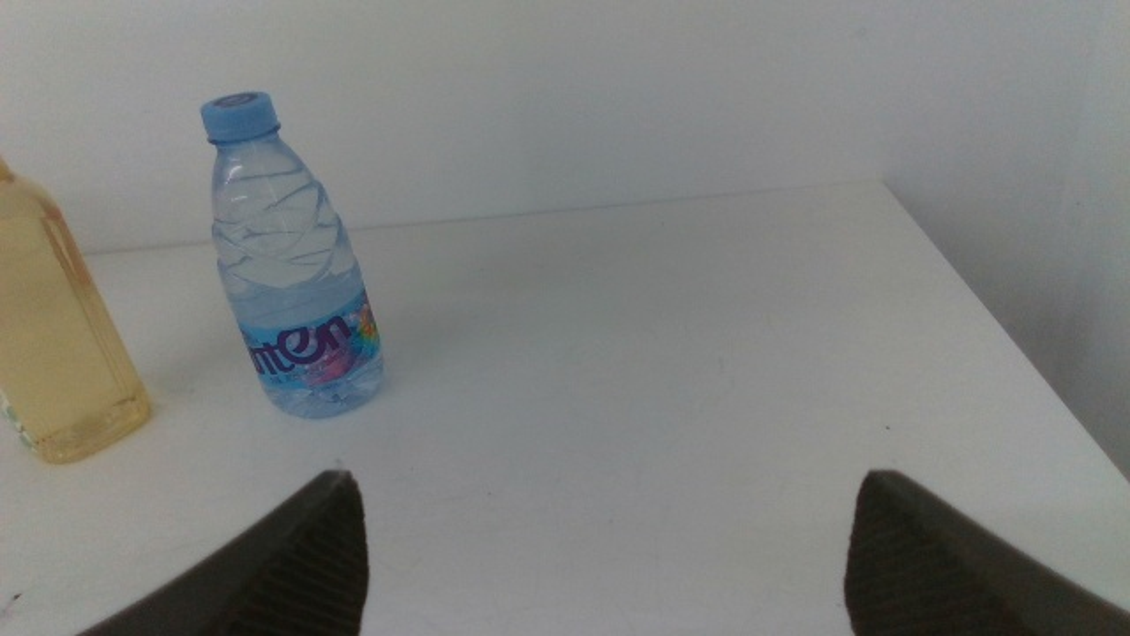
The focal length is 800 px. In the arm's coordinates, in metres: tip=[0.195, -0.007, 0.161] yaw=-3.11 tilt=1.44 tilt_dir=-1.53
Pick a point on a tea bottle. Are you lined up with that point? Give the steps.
Tea bottle: pixel (52, 336)
Where the gripper would land if it went straight down: below the picture
Offset right in the picture ≈ -0.268 m
Offset up in the picture ≈ 0.253 m
Picture right, in the arm's axes = (cos(yaw), sin(yaw)) = (cos(-3.11), sin(-3.11)) = (-1.000, -0.032)
Picture up, in the arm's axes = (-sin(yaw), cos(yaw)) = (0.032, -1.000)
Move = offset right × picture right + offset up × picture up = -0.268 × (-1.000, -0.032) + 0.253 × (0.032, -1.000) = (0.276, -0.244) m
Goal = tip + move = (0.195, -0.007) + (0.276, -0.244) = (0.471, -0.251) m
Distance to move = √(0.276² + (-0.244)²) = 0.368 m
Lined up (within 0.02 m)? 0.368 ≥ 0.02, so no
